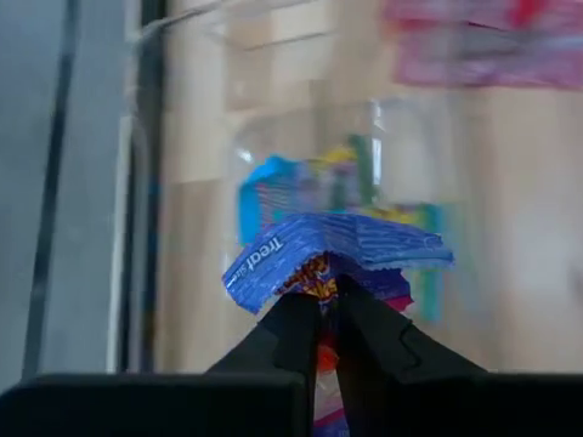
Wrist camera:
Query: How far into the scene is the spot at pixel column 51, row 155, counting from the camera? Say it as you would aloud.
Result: one thousand five hundred sixty-eight millimetres
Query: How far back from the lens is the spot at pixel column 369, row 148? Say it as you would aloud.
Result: two hundred sixty-one millimetres
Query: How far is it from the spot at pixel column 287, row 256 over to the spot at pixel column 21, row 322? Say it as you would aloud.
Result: one thousand seven hundred eighty-two millimetres
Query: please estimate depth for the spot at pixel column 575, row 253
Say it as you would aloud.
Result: two hundred nineteen millimetres
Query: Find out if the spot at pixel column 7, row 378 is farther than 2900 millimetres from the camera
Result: no
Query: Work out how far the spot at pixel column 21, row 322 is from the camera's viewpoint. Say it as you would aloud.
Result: one thousand four hundred eighty-eight millimetres
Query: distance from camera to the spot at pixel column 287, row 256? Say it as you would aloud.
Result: ninety-six millimetres
